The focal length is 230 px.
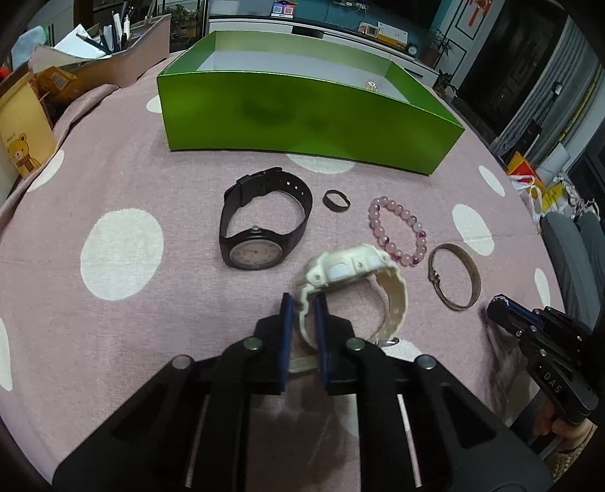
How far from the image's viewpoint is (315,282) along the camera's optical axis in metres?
0.110

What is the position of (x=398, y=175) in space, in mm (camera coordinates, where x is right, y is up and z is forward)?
(99, 66, 218)

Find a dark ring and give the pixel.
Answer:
[335, 201]

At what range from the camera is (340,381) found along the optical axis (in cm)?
6.4

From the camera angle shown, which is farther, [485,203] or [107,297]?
[485,203]

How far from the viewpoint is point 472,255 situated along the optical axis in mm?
188

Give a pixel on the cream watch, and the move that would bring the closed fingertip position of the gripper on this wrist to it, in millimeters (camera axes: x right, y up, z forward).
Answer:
(348, 271), offset (22, 20, -21)

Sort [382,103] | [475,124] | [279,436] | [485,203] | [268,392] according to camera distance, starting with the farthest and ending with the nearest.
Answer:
[475,124], [485,203], [382,103], [279,436], [268,392]

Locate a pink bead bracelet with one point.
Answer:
[401,231]

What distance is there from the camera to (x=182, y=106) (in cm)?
13.6

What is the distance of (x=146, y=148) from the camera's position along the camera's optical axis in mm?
168

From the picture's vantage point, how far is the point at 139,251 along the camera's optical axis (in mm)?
124

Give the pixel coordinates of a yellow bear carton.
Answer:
(23, 133)

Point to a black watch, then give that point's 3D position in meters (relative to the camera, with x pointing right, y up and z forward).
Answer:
(261, 231), at (-0.020, 0.004, 0.116)

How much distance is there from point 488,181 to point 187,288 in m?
0.433

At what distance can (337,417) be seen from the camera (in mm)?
101

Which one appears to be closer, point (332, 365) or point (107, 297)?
point (332, 365)

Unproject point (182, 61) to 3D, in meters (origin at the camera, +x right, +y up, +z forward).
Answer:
(-0.108, 0.161, 0.143)

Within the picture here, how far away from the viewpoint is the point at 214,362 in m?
0.073

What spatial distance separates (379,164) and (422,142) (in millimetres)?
51

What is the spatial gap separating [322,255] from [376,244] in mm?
67

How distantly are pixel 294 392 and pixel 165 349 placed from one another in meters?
0.075

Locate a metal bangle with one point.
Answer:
(456, 280)
